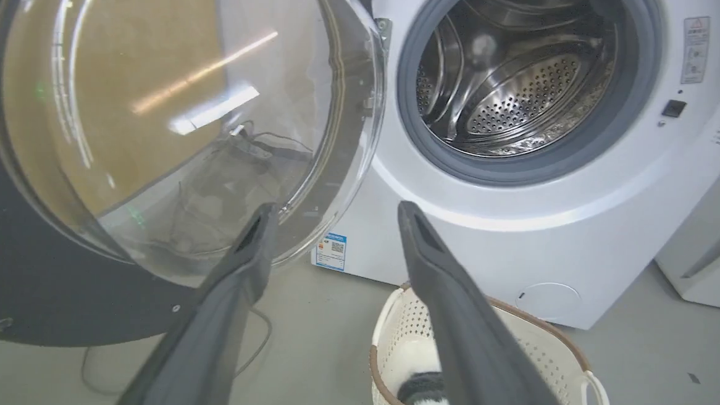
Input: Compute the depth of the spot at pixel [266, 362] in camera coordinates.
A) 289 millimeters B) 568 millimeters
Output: B
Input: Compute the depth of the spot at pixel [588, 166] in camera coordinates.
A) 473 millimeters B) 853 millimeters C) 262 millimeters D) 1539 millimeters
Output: A
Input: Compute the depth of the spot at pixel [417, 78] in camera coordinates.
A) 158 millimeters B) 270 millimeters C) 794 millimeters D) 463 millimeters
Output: D
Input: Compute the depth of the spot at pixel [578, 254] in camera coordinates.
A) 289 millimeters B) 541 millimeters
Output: B
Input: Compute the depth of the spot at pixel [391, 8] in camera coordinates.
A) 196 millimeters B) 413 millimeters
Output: B
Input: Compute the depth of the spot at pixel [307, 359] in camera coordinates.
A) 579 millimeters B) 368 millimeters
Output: A
